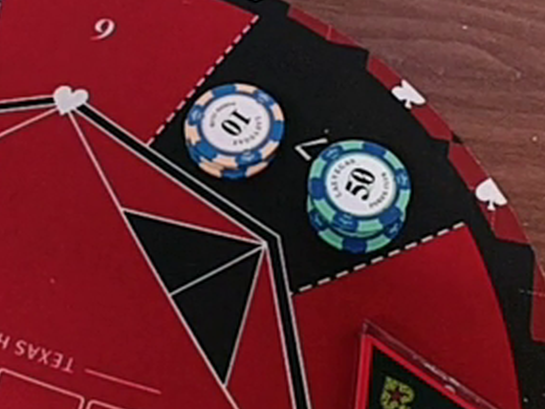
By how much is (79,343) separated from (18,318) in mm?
27

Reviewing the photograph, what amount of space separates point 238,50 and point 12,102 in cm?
10.8

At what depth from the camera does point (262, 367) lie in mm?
232

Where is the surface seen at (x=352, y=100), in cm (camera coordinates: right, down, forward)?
(3.6, -4.6, 28.6)

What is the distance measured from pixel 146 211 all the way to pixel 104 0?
12.1 centimetres

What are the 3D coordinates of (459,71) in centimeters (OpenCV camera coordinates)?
(9.1, -6.3, 30.0)

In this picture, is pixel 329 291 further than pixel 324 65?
No

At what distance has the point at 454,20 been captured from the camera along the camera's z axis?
1.033ft

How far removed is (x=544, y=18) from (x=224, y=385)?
0.249 meters

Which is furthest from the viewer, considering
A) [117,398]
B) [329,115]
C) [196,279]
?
[329,115]

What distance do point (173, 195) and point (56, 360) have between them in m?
0.081

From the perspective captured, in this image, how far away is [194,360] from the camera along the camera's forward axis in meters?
0.232

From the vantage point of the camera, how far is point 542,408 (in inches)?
8.93

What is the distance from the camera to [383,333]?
233 millimetres

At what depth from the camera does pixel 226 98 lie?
10.68 inches

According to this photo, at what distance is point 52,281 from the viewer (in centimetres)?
24.2

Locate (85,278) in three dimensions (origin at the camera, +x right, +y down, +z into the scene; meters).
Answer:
(-0.072, 0.029, 0.244)

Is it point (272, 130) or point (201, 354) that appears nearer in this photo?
point (201, 354)

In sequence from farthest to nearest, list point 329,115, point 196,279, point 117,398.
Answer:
point 329,115 → point 196,279 → point 117,398

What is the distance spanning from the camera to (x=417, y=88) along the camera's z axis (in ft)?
0.965

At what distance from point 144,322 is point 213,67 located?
0.396 feet

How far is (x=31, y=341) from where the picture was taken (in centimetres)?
23.1

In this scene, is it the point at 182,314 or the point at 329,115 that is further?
the point at 329,115
